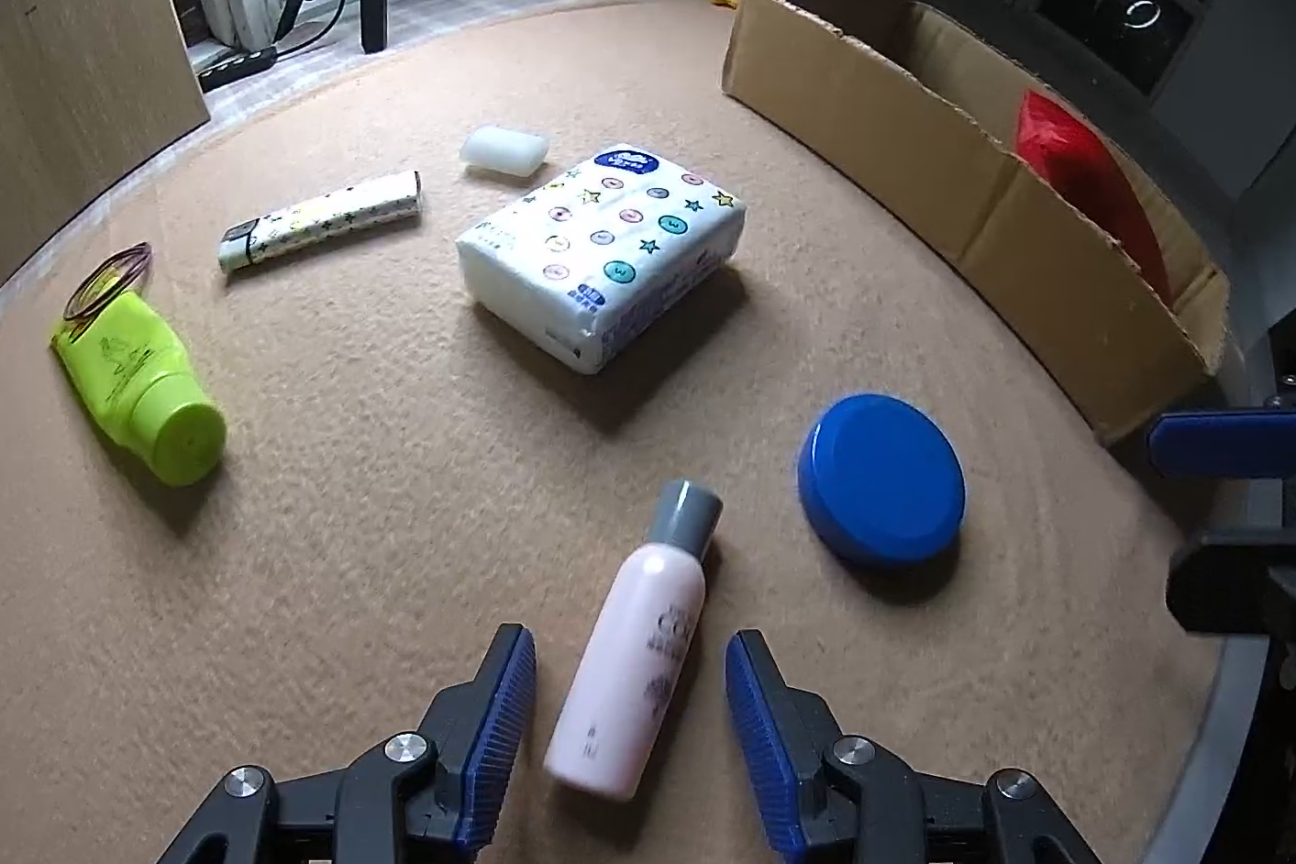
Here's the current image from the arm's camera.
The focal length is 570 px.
How wide does the pink bottle at pixel (x=637, y=673) measure? No need to be exact. Reply in plain English.
Answer: The pink bottle at pixel (x=637, y=673): about 2 cm.
Is the pink bottle at pixel (x=637, y=673) nearer the camera than the tissue pack at pixel (x=599, y=251), or is it the reverse? Reply in plain English.
Answer: That would be the pink bottle.
Judging from the image, how far is the tissue pack at pixel (x=599, y=251) from the pink bottle at pixel (x=637, y=673)? No need to be exact. Reply in plain English.
Answer: 10 cm or so.
